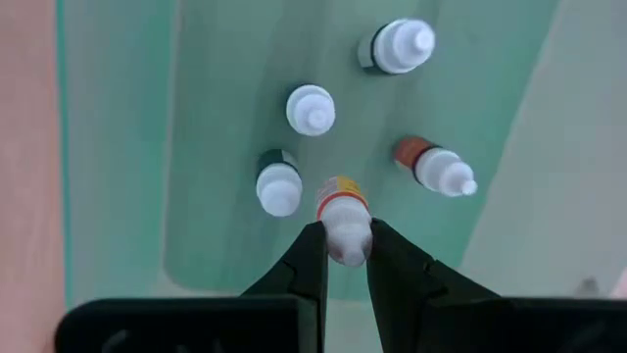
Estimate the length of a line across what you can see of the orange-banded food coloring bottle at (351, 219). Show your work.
Real span: about 1.5 cm
Edges: (324, 226), (371, 215)
Span in the image = sqrt((371 - 324)^2 + (226 - 215)^2) = 48 px
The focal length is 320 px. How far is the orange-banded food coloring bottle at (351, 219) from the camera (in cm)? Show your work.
Distance = focal length * real span / span in the image = 320 * 1.5 / 48 = 10.0 cm
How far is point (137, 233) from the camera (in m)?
0.151
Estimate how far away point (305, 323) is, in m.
0.042
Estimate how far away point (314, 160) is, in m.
0.156
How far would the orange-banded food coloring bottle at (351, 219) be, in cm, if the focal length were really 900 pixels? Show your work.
Distance = focal length * real span / span in the image = 900 * 1.5 / 48 = 28.1 cm
